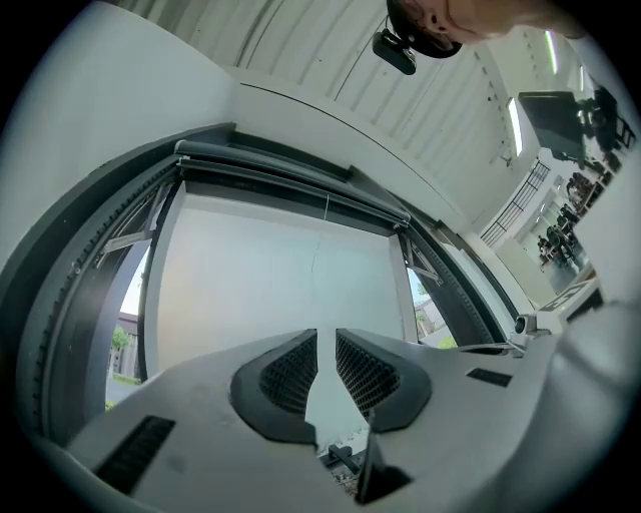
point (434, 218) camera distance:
1858 millimetres
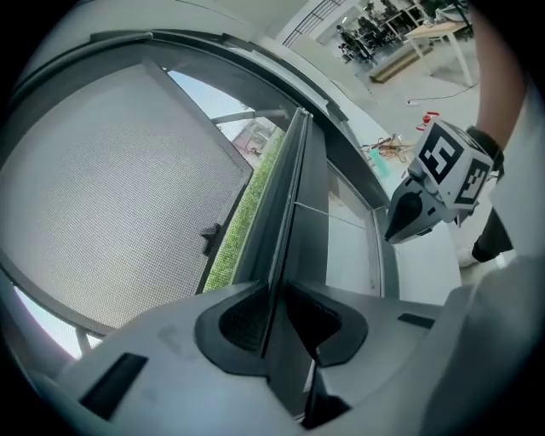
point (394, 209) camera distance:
167 millimetres
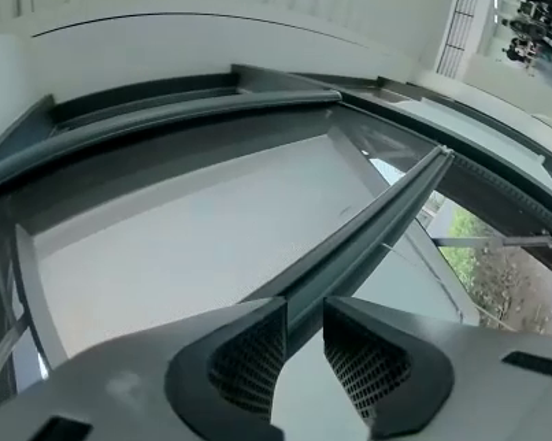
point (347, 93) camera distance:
533 millimetres
